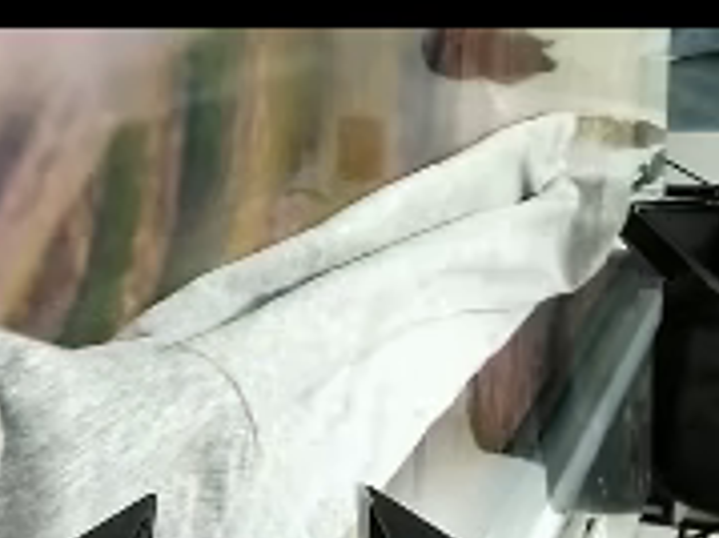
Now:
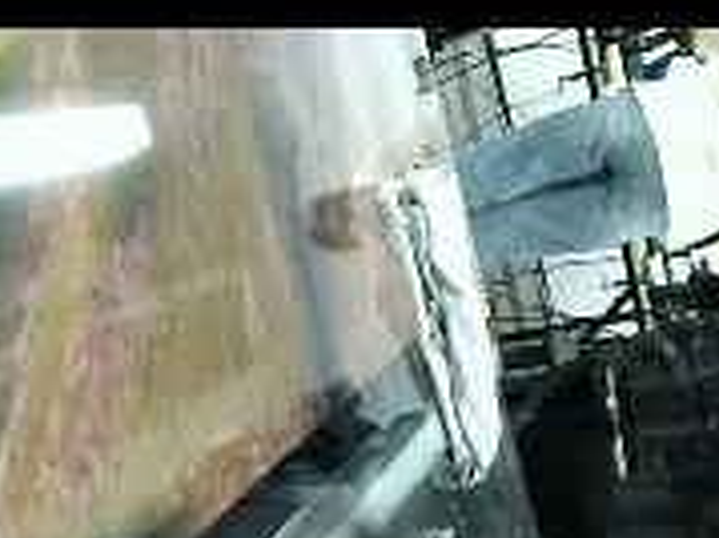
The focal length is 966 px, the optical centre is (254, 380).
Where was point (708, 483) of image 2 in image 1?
out of view
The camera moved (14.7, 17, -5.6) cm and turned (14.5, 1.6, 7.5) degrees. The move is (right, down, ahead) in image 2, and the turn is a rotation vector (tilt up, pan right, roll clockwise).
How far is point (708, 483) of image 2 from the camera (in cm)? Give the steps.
Match in image 1: out of view, so can't triangulate
Depth ≈ 160.0 cm
